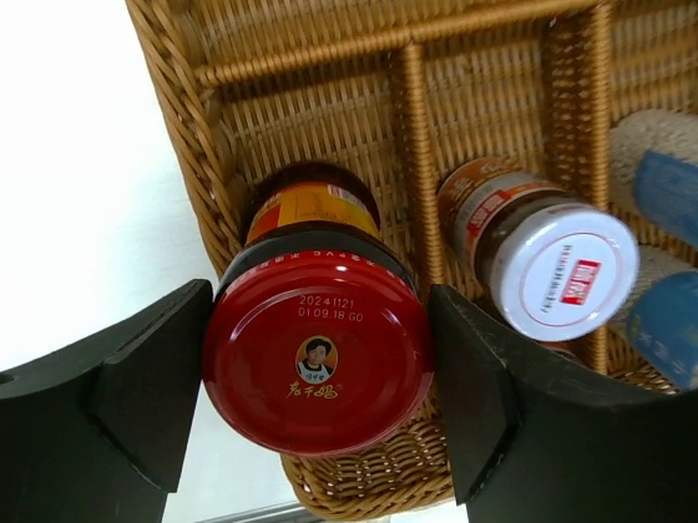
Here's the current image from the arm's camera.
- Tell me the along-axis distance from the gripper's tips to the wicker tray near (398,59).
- 114 millimeters.
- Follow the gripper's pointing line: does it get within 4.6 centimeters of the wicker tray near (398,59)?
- Yes.
